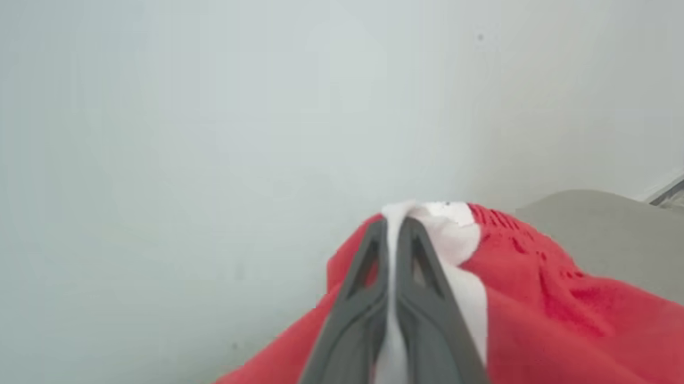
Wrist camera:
farther from lens, point (325, 18) or point (94, 90)	Point (325, 18)
camera depth of point (44, 63)	14.3 inches
point (58, 50) z-depth	14.4 inches
nearest pick (point (95, 204), point (403, 173))	Point (95, 204)
